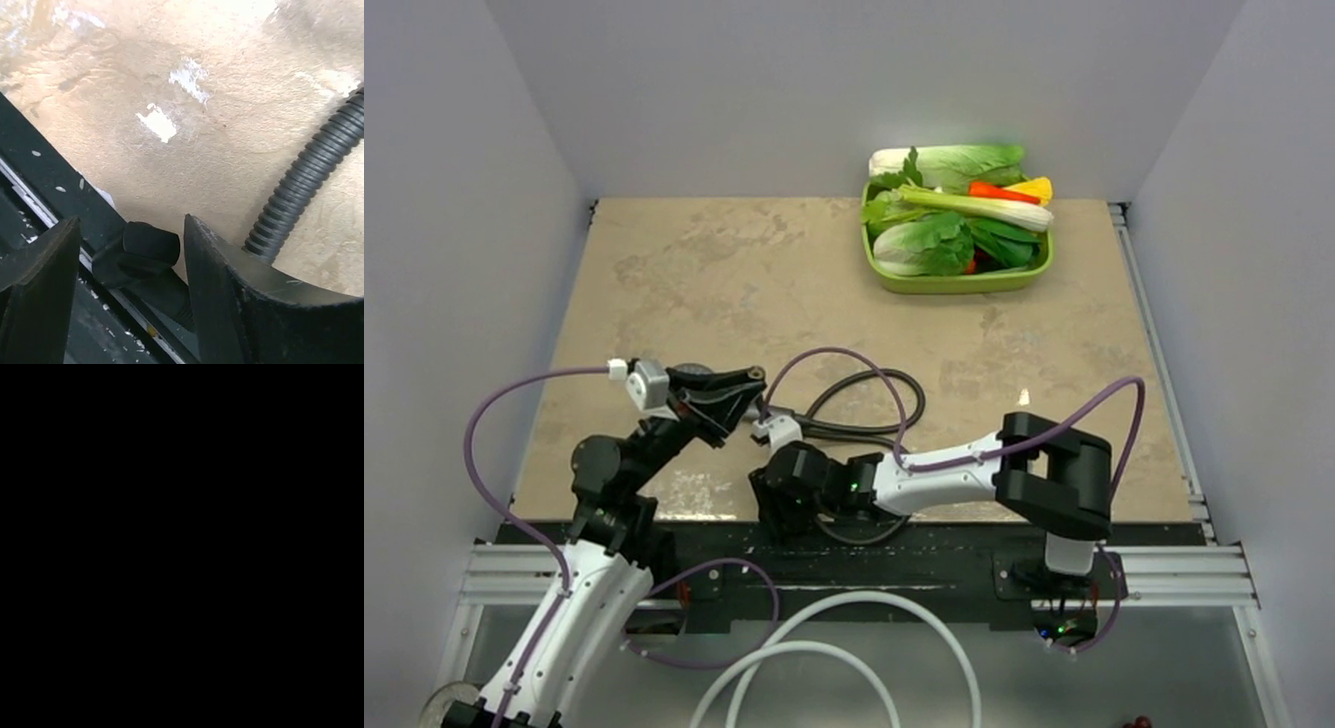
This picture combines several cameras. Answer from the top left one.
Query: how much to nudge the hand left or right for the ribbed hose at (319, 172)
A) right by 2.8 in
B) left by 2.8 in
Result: A
